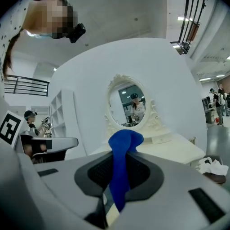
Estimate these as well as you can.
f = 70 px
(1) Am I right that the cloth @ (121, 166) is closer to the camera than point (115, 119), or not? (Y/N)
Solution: Y.
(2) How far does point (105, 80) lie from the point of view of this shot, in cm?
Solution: 90.0 cm.
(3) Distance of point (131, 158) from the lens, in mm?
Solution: 80 mm.
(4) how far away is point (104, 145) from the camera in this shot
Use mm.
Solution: 761 mm.
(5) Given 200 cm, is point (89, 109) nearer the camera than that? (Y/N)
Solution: Y.
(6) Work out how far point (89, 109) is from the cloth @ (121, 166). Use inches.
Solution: 41.9 in.
